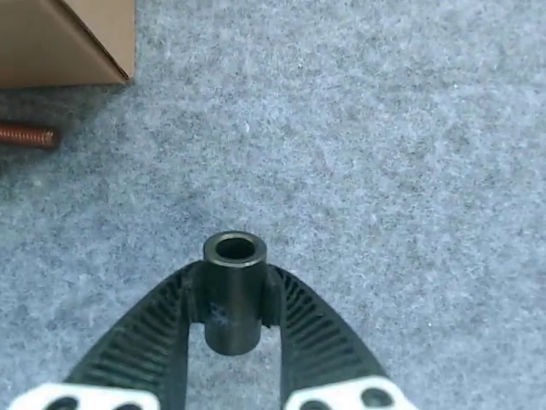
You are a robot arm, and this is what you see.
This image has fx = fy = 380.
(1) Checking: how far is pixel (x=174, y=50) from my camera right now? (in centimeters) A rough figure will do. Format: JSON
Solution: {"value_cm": 15}
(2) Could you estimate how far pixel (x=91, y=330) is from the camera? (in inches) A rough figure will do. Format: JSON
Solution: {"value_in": 5}
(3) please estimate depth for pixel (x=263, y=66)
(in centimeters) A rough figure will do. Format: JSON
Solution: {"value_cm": 15}
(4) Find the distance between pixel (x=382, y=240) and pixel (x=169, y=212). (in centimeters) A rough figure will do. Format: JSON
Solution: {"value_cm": 8}
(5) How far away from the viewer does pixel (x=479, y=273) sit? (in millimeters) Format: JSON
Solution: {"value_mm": 137}
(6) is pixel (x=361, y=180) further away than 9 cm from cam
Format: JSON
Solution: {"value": true}
